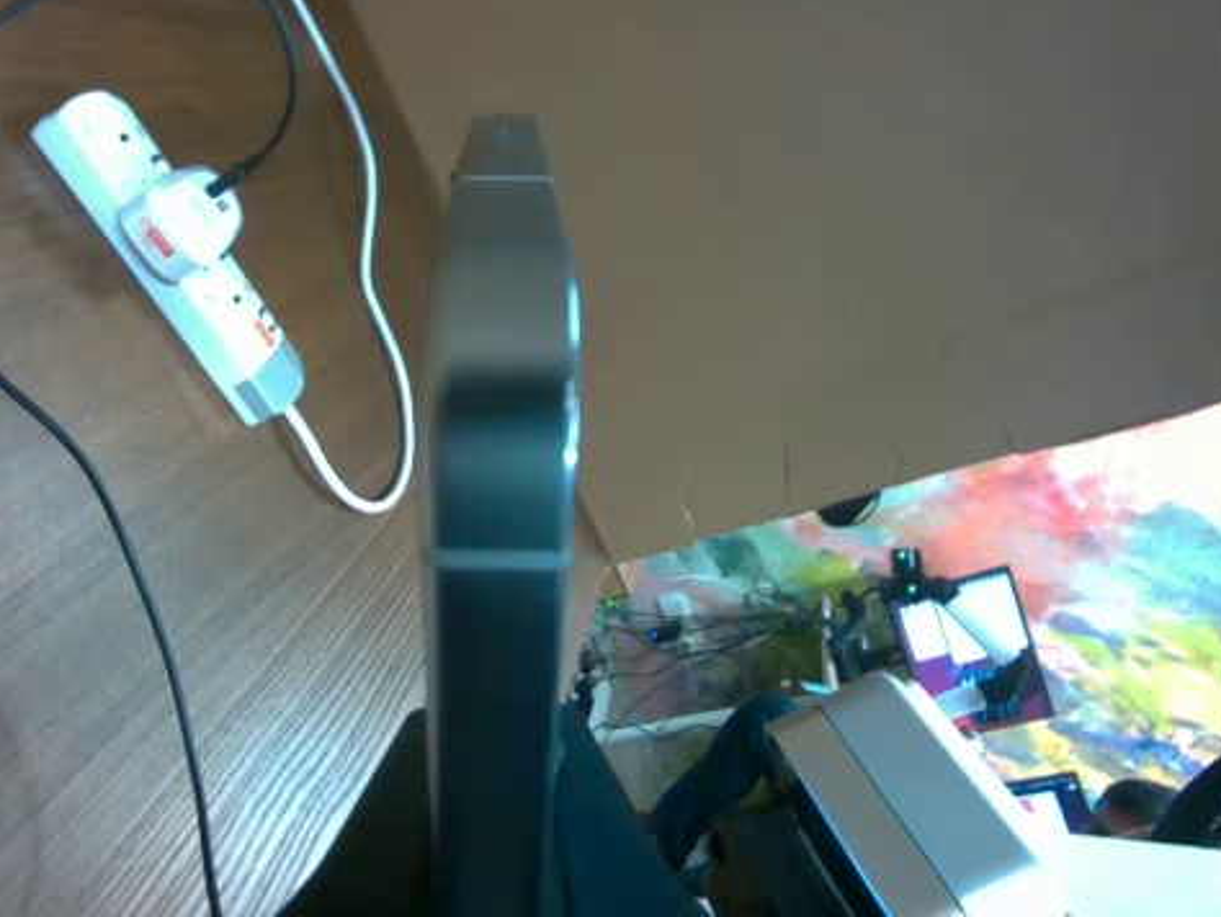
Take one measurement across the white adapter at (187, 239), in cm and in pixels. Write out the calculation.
True size ~ 20.4 cm
Edge pixels: (81, 96), (300, 392)
Apparent size = sqrt((300 - 81)**2 + (392 - 96)**2) = 368 px
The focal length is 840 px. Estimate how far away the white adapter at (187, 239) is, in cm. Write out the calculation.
Depth = focal length * true size / apparent size = 840 * 20.4 / 368 = 46.6 cm
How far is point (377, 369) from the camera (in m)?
0.677
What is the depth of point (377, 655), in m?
0.575
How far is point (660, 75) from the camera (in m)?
0.745
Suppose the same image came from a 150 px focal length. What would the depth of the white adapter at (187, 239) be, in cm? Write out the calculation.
Depth = focal length * true size / apparent size = 150 * 20.4 / 368 = 8.3 cm
